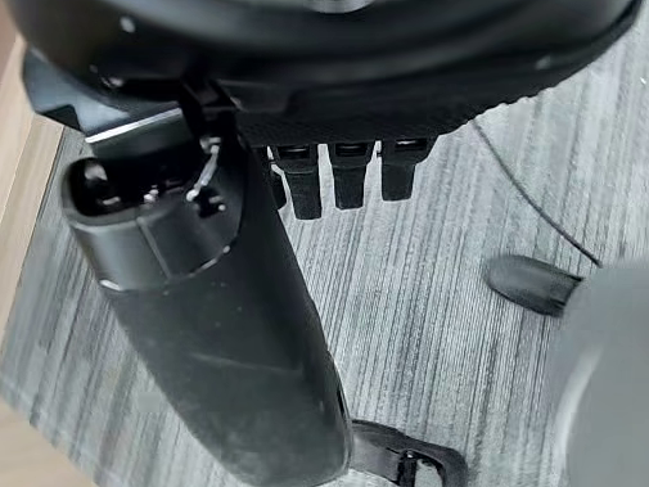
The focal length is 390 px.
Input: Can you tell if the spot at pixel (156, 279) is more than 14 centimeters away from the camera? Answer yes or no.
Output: No.
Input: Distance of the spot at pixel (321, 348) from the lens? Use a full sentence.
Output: The spot at pixel (321, 348) appears at a camera distance of 10.0 centimeters.
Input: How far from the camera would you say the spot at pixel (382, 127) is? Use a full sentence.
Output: Along the camera's viewing axis, the spot at pixel (382, 127) is 7.6 centimeters out.
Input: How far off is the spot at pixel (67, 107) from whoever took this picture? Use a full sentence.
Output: The range from the camera to the spot at pixel (67, 107) is 6.1 centimeters.
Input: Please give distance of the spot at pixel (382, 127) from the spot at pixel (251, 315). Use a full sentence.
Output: The spot at pixel (382, 127) and the spot at pixel (251, 315) sit about 4.5 centimeters from each other.
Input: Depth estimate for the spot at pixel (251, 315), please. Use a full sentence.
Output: From the viewpoint of this photo, the spot at pixel (251, 315) is 7.7 centimeters away.
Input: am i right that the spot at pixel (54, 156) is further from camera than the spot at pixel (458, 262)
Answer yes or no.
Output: Yes.
